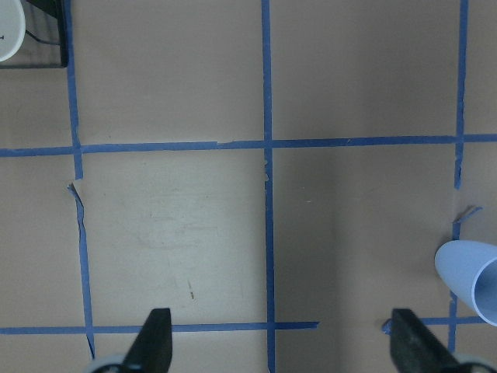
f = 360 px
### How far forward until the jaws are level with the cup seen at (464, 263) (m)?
around 0.235 m

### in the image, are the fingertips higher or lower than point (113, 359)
higher

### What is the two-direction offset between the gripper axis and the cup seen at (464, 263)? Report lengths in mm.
223 mm right / 53 mm down

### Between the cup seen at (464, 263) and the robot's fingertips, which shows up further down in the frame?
the robot's fingertips

